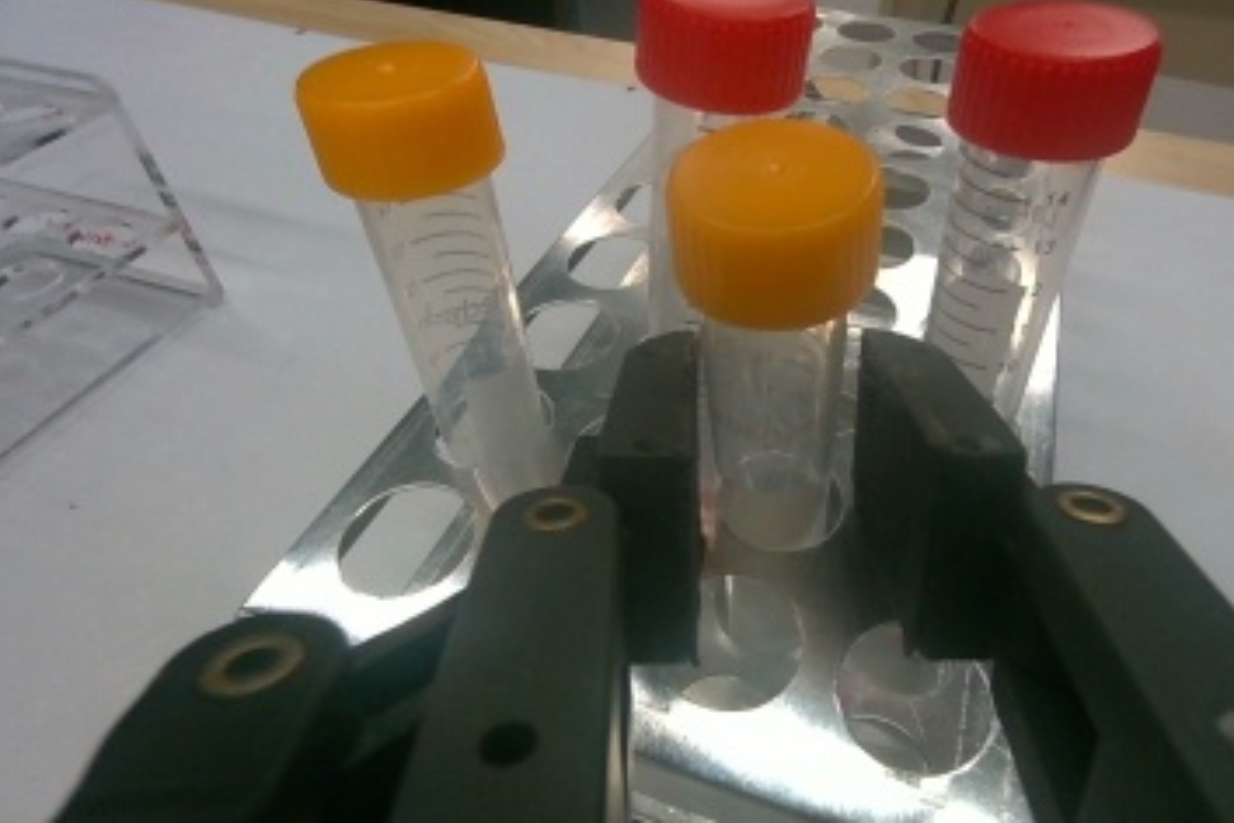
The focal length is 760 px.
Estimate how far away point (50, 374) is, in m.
0.222
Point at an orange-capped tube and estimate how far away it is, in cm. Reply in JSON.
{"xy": [772, 183], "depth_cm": 6.3}
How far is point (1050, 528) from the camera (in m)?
0.067
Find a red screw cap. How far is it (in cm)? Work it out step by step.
Position in the image: (1061, 57)
Opposite edges: (959, 63), (1145, 94)
Apparent span = √((1145 - 959)² + (94 - 63)²) = 189 px
Real span ≈ 1.9 cm
Distance from the camera = focal length · real span / apparent span = 760 · 1.9 / 189 = 7.6 cm
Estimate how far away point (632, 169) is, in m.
0.179
